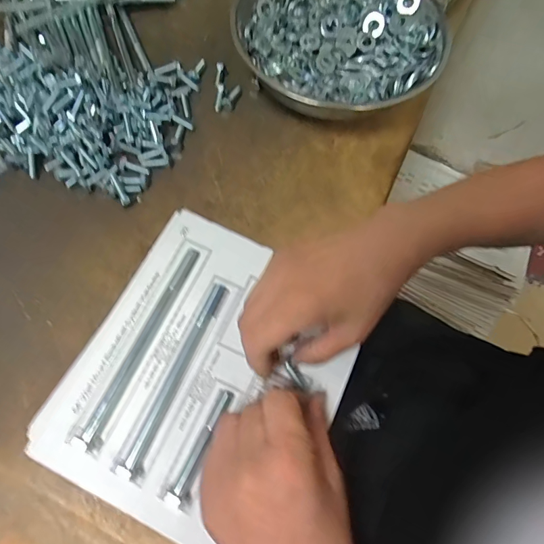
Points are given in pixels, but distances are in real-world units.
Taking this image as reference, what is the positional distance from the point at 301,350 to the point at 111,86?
342mm

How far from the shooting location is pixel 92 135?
394 mm

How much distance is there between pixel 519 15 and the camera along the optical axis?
64.0cm

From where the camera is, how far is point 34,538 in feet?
0.945

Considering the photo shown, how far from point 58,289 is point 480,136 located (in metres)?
0.890

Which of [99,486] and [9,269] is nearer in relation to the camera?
[99,486]

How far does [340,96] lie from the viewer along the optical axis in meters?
0.427

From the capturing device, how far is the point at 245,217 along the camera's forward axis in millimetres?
393

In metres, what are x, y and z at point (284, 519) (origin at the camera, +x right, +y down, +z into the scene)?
(0.006, 0.129, 0.210)

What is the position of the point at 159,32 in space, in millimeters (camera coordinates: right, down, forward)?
(-140, -296, 484)

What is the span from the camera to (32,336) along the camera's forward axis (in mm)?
336

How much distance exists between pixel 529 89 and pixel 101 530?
0.915m

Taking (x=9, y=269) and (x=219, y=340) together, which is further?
(x=9, y=269)

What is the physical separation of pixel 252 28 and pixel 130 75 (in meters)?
0.146

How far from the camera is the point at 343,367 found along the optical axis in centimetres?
30.6

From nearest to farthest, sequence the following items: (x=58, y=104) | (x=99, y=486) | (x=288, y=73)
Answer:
1. (x=99, y=486)
2. (x=58, y=104)
3. (x=288, y=73)

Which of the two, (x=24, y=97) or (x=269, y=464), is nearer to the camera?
(x=269, y=464)

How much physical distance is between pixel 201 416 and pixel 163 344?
64mm

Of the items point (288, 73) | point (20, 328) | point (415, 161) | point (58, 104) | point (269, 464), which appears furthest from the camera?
point (415, 161)

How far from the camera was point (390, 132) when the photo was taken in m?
0.429

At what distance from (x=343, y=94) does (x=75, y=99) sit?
0.915ft

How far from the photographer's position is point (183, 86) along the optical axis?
0.442 meters

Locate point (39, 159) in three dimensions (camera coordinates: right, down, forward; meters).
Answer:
(-0.233, -0.112, 0.388)
